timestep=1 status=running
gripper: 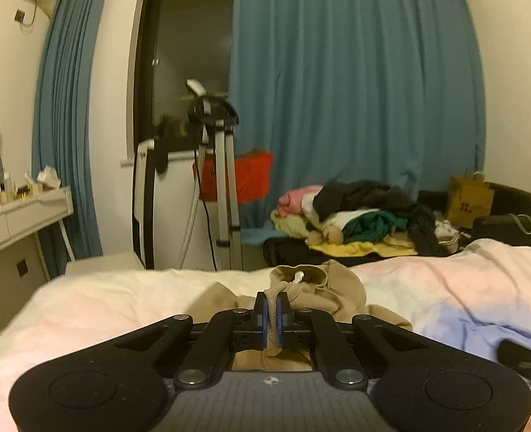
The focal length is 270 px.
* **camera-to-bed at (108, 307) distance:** 0.4 m
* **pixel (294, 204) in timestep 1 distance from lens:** 1.2 m
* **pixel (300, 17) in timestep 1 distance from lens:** 1.2 m
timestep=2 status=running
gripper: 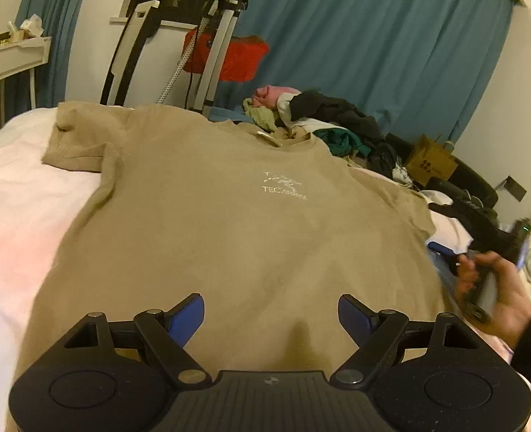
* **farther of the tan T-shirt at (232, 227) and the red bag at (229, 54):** the red bag
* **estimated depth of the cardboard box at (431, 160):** 1.4 m
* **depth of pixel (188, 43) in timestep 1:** 1.4 m
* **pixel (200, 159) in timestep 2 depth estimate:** 0.3 m
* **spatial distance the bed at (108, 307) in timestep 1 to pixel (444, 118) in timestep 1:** 1.9 m
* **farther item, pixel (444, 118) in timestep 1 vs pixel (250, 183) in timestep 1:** pixel (444, 118) in timestep 1
